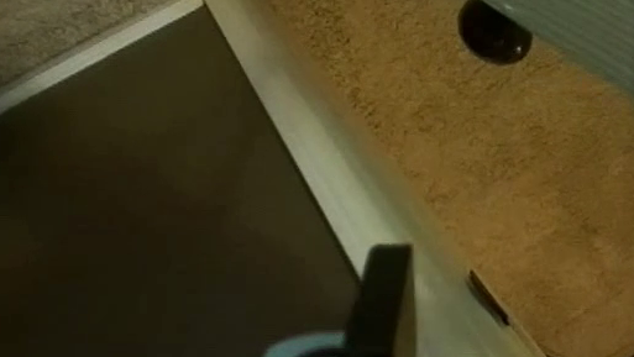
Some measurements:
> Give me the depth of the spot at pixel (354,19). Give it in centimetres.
146.3 centimetres.
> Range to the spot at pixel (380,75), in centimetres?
151.9 centimetres.
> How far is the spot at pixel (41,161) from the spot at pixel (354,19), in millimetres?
563 millimetres.
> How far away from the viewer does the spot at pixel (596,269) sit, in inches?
72.4 inches.
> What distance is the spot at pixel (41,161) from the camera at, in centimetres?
110.5 centimetres.
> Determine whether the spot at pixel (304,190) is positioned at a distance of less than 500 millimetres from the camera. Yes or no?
No.
